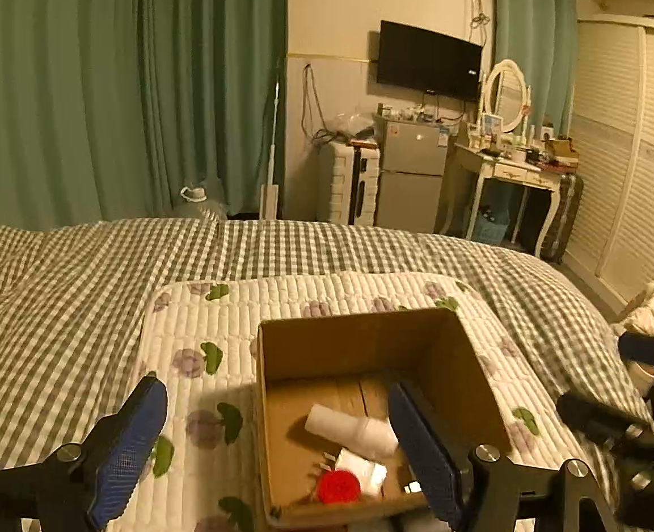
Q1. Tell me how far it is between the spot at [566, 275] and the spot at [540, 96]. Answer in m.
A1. About 1.33 m.

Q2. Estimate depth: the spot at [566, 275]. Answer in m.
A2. Somewhere near 2.19 m.

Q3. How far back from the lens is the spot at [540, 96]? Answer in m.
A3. That's 2.04 m.

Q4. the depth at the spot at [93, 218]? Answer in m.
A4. About 1.32 m from the camera.

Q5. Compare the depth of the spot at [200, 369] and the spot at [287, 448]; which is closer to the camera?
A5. That's the spot at [287, 448].

